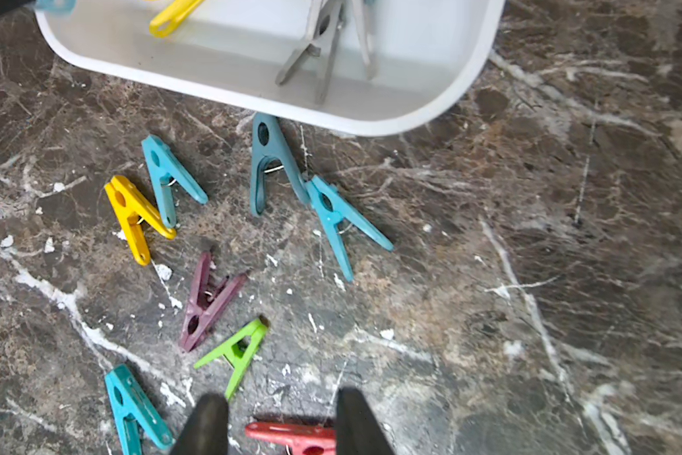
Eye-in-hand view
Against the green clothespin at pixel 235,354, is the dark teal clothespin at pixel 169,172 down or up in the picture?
Up.
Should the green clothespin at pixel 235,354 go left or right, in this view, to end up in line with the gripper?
Right.
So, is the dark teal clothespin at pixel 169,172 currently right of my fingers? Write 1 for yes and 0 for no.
0
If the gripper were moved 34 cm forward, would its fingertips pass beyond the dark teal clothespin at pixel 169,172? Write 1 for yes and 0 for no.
1
